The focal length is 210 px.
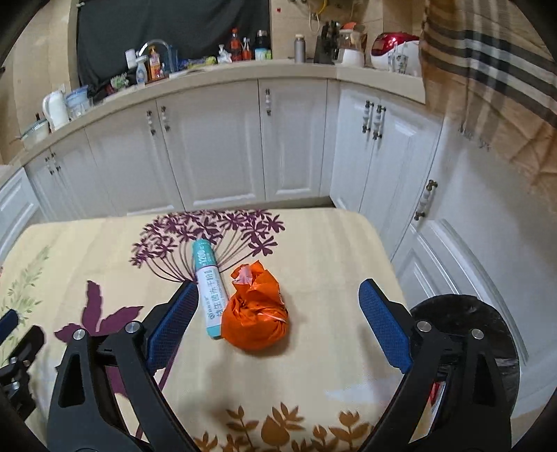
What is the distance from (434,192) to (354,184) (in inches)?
17.66

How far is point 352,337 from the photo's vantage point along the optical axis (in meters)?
0.131

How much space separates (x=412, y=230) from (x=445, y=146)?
256 millimetres

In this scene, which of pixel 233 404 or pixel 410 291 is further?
pixel 410 291

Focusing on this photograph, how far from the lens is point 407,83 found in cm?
37.0

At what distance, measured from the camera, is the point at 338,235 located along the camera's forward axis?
207 mm

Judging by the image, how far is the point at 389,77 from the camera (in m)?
0.428

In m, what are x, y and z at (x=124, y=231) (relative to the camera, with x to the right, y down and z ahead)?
(-0.200, 0.009, 0.223)

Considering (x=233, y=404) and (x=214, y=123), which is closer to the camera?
(x=233, y=404)

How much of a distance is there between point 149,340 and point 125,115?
1014mm

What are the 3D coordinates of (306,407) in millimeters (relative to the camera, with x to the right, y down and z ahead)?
(16, 114, 96)

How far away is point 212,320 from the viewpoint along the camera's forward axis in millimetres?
140

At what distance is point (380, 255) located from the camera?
18.4 centimetres

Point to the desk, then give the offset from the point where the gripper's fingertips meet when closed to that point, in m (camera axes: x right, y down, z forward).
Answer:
[313, 375], offset (0.021, 0.062, -0.017)

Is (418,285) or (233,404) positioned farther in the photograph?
(418,285)

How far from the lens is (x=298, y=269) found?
17.9cm

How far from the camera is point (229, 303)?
0.124 metres

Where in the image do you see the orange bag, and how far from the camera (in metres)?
(257, 314), 0.117 metres

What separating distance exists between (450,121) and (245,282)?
0.494 metres

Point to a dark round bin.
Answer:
[487, 320]
